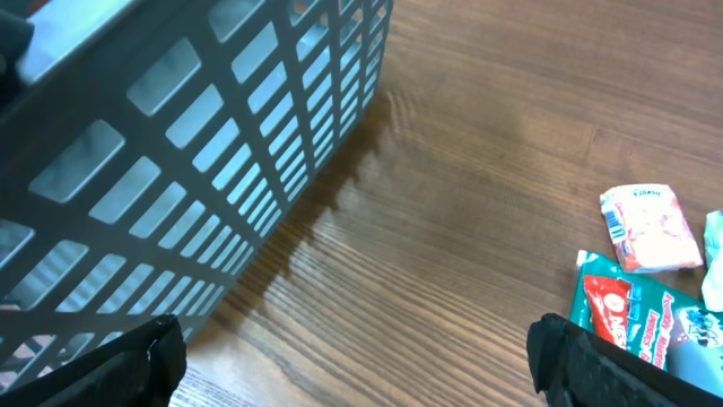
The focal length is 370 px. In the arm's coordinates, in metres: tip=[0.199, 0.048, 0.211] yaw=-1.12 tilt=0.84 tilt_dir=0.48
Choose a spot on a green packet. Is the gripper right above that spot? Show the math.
Green packet: pixel (673, 329)
Where the gripper would land: (370, 345)
Offset right in the picture ≈ 0.243 m
Offset up in the picture ≈ 0.013 m
Picture right, in the arm's axes = (cos(yaw), sin(yaw)) = (cos(-1.12), sin(-1.12)) = (0.436, -0.900)
Picture up, in the arm's axes = (-sin(yaw), cos(yaw)) = (0.900, 0.436)
Move = offset right × picture right + offset up × picture up = 0.243 × (0.436, -0.900) + 0.013 × (0.900, 0.436) = (0.118, -0.213) m
Target = tip + move = (0.199, 0.048) + (0.118, -0.213) = (0.317, -0.165) m
Length of the move = √(0.118² + (-0.213)²) = 0.244 m
Lined up (within 0.02 m)? 0.244 ≥ 0.02, so no
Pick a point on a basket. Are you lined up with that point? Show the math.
Basket: pixel (131, 250)
Where the gripper would land: (370, 345)
Offset right in the picture ≈ -0.099 m
Offset up in the picture ≈ 0.034 m
Picture right, in the arm's axes = (cos(yaw), sin(yaw)) = (cos(-1.12), sin(-1.12)) = (0.436, -0.900)
Picture up, in the arm's axes = (-sin(yaw), cos(yaw)) = (0.900, 0.436)
Move = offset right × picture right + offset up × picture up = -0.099 × (0.436, -0.900) + 0.034 × (0.900, 0.436) = (-0.013, 0.104) m
Target = tip + move = (0.199, 0.048) + (-0.013, 0.104) = (0.186, 0.152) m
Length of the move = √((-0.013)² + 0.104²) = 0.105 m
Lined up (within 0.02 m)? 0.105 ≥ 0.02, so no
